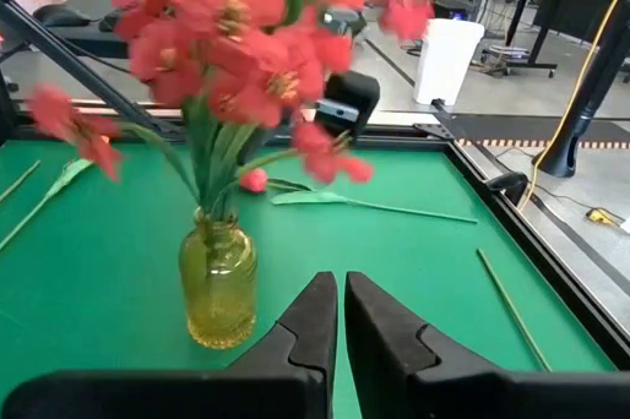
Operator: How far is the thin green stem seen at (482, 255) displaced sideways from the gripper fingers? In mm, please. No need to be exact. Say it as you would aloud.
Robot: Right by two hundred eleven millimetres
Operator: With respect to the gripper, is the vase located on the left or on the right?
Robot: Left
